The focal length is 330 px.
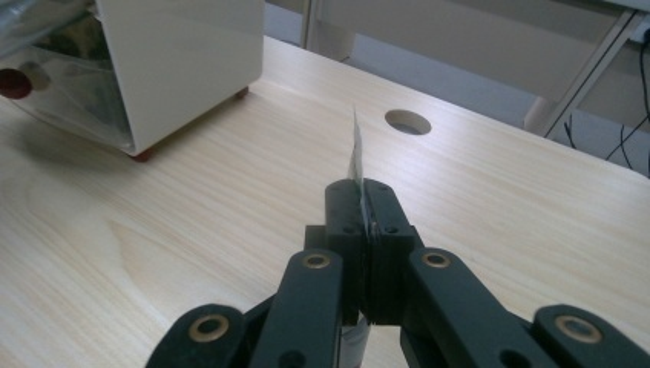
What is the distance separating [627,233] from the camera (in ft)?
0.871

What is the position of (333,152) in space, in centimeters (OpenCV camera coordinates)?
(0.8, -2.8, 28.4)

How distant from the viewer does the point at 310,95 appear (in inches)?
13.90

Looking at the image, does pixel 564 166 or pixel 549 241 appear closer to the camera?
pixel 549 241

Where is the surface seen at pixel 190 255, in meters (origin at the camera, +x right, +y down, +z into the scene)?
(-0.076, 0.040, 0.191)

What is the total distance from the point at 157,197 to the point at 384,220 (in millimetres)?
183

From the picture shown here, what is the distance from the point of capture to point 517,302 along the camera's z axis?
201mm

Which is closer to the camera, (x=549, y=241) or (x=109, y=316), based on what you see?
(x=109, y=316)

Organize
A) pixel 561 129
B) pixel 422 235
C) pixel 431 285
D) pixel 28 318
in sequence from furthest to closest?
pixel 561 129 > pixel 422 235 > pixel 28 318 > pixel 431 285

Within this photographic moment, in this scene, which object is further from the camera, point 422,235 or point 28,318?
point 422,235

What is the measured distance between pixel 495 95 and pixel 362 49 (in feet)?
2.834

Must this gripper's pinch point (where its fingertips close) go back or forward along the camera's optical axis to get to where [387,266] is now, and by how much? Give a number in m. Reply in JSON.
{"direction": "back", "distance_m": 0.033}

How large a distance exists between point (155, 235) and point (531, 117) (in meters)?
1.808

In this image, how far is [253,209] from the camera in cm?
22.4

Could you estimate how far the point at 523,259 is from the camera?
227mm

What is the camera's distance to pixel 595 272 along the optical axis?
22.9cm

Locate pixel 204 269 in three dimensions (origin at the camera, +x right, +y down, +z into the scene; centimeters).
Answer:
(-6.6, 4.7, 18.6)

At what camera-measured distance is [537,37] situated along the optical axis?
1.189 meters

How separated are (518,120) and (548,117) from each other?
0.459 meters

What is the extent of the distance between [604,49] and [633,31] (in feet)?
0.264

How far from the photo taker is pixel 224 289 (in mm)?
179

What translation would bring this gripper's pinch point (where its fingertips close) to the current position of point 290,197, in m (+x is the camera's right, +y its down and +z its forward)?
(-0.033, 0.000, 0.125)

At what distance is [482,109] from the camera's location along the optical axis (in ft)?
5.819

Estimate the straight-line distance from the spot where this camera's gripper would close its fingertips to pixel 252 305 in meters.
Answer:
0.095

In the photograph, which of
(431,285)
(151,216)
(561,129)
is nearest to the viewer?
(431,285)

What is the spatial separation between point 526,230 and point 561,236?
2.9 centimetres

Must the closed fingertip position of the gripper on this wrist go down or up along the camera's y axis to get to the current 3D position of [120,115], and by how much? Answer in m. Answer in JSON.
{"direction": "up", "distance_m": 0.051}
